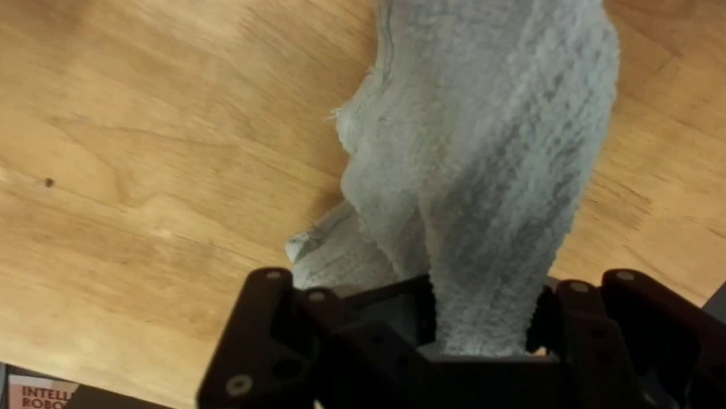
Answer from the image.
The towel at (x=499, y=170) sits 112 millimeters from the camera.
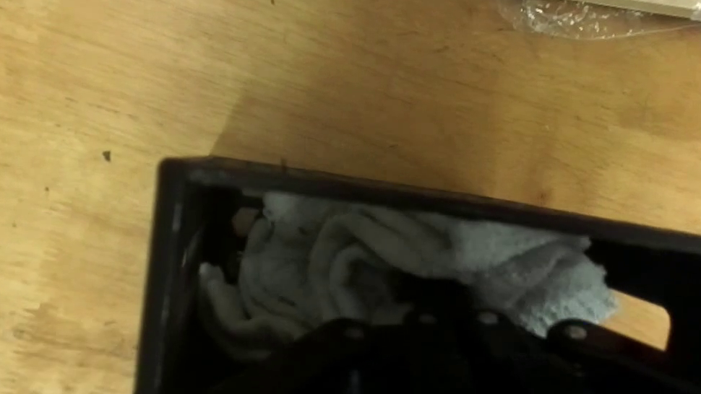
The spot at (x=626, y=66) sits 262 millimeters from the camera.
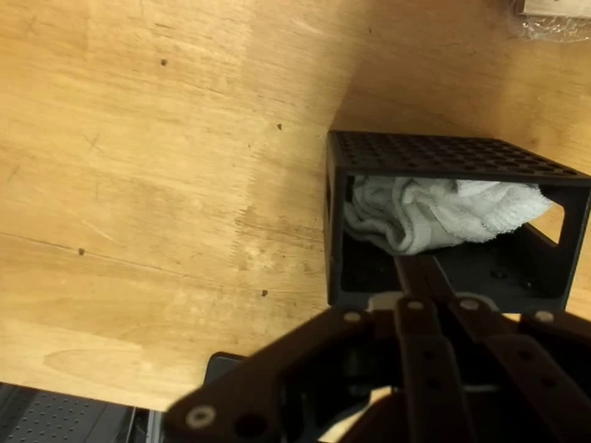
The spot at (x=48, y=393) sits 1119 millimeters from the camera.
